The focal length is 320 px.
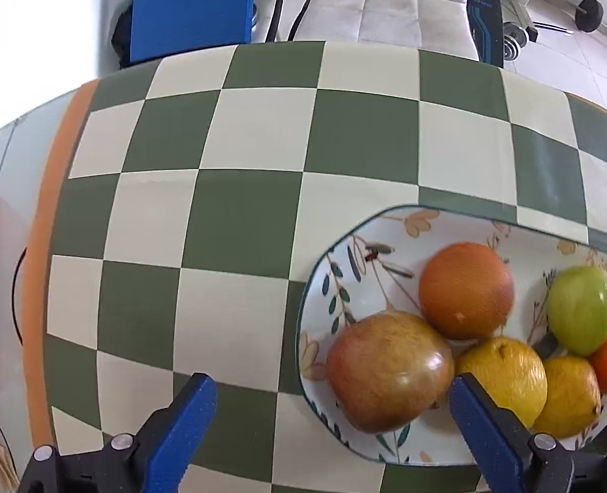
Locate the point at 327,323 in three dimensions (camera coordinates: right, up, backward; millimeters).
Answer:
(14, -44, -178)

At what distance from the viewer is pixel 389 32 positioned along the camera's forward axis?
57.6cm

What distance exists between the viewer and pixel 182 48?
0.563 m

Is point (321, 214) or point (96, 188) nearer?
point (321, 214)

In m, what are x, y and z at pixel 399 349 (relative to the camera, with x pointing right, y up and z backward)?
(0.044, -0.047, -0.136)

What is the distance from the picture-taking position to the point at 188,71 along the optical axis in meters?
0.246

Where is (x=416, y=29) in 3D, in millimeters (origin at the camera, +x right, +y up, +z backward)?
(241, 515, -572)

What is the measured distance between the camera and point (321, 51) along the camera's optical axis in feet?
0.764

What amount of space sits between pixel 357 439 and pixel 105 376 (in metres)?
0.203

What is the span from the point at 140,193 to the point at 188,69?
124 mm

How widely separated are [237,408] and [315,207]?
0.147 m

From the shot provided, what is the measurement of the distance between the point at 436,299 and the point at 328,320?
0.064m

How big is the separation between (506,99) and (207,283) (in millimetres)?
283

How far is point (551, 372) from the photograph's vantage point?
0.136 metres

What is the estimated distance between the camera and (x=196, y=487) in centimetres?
18.4

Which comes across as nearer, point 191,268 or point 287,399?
point 287,399

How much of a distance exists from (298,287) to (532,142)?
0.223 m

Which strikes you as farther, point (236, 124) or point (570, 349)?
point (236, 124)

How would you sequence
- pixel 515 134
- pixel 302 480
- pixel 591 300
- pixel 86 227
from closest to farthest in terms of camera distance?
1. pixel 591 300
2. pixel 302 480
3. pixel 515 134
4. pixel 86 227

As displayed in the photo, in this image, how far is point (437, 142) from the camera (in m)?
0.209

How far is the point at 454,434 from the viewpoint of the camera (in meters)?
0.159

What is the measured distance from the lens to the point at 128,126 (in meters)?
0.243

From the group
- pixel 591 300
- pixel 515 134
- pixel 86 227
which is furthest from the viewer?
pixel 86 227
